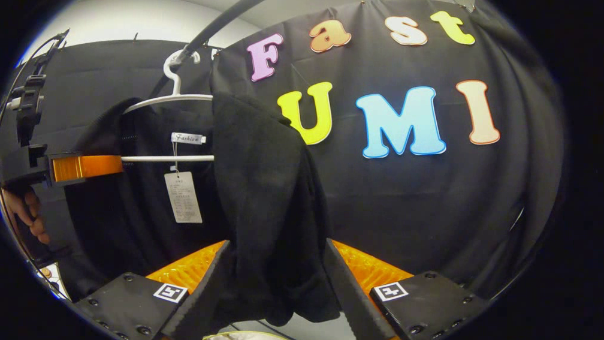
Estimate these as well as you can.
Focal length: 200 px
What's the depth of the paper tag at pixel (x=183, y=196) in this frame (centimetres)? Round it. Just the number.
26

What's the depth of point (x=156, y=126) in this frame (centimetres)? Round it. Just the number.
22

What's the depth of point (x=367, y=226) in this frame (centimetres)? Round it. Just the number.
79

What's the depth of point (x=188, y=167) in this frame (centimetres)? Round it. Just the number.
25

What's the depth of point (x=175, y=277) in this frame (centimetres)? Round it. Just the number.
8

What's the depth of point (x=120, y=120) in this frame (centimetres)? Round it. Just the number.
18

